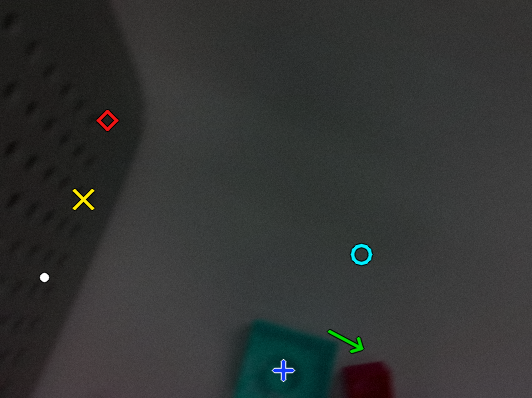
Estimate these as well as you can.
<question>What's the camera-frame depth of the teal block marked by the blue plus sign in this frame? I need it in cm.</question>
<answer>18.2 cm.</answer>
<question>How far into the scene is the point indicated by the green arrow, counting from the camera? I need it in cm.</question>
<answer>The camera is 19.0 cm from the point indicated by the green arrow.</answer>
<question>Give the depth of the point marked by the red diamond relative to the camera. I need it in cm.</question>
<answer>About 15.8 cm.</answer>
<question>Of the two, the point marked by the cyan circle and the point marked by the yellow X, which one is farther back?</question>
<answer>The point marked by the cyan circle, it's more distant.</answer>
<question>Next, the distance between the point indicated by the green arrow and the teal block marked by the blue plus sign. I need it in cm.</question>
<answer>approx 3.1 cm</answer>
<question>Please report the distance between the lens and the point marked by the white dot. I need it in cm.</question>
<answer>It's about 15.0 cm away.</answer>
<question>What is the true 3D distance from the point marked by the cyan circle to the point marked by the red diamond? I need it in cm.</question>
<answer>approx 10.6 cm</answer>
